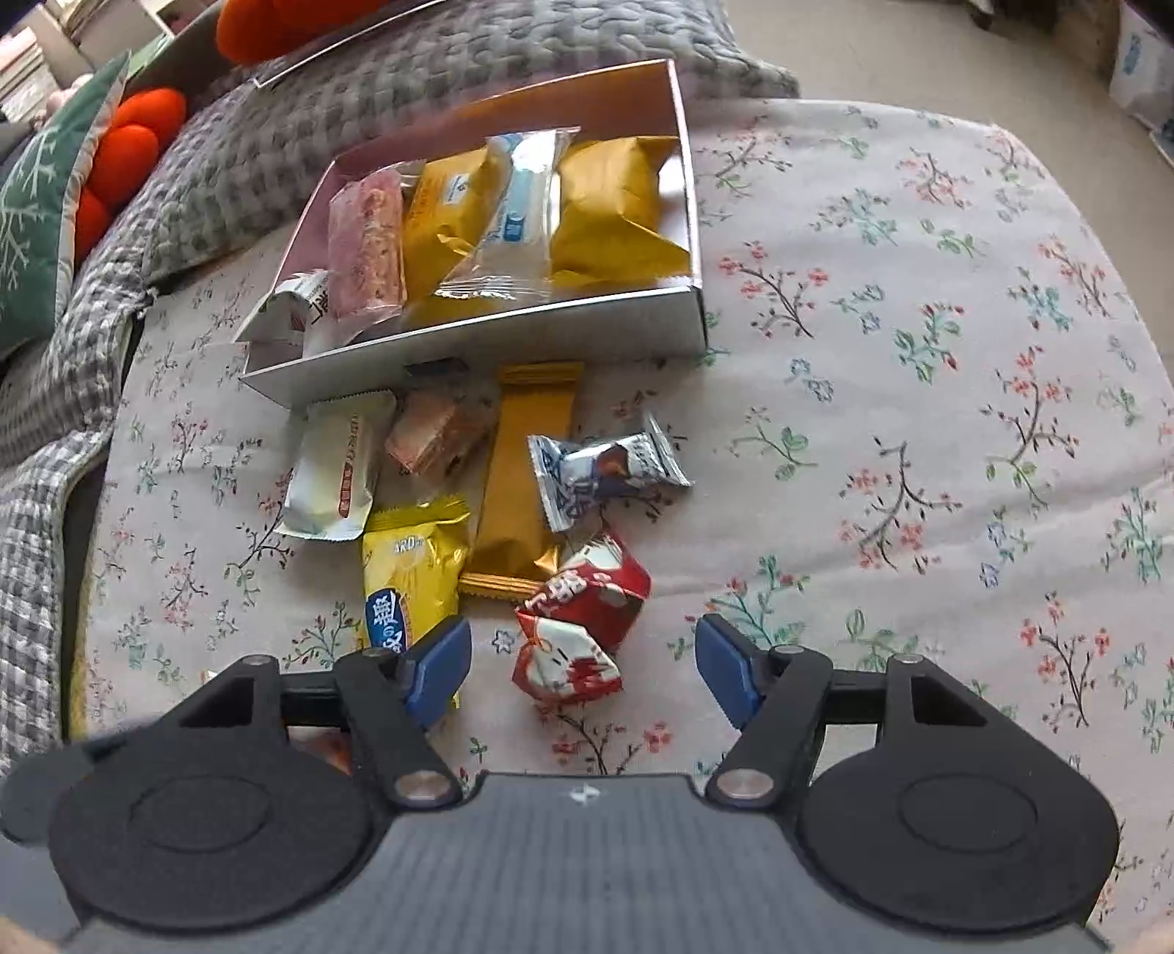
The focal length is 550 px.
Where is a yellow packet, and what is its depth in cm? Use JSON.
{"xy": [605, 236], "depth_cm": 21.8}
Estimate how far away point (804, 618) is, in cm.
19.1
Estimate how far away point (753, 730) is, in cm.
6.8
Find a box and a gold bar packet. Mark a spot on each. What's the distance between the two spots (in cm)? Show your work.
Box: at (658, 319), depth ≈ 20.8 cm
Gold bar packet: at (515, 551), depth ≈ 21.8 cm
Difference in the image plane ≈ 10.9 cm
Depth difference = 21.8 - 20.8 = 1.0 cm
Distance = √(difference in the image plane² + depth difference²) = √(10.9² + 1.0²) = 10.9 cm
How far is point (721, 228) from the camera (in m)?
0.255
